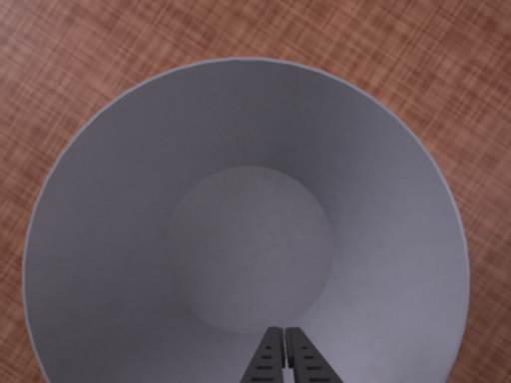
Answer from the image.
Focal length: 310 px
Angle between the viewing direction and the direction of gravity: 1 degree
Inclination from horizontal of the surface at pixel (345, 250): 58 degrees
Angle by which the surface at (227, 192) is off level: 0 degrees
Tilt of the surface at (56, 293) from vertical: 29 degrees
